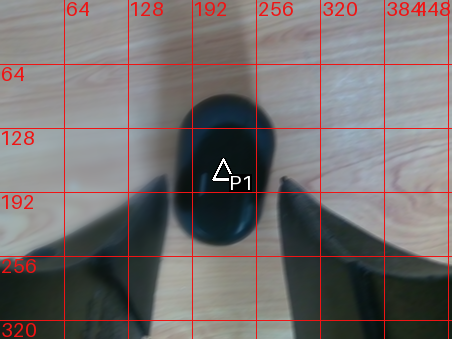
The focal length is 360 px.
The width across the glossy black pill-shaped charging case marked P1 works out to 3.8 cm.
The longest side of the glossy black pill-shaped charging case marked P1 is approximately 6.3 cm.
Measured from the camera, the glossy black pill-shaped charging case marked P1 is 13.9 cm away.
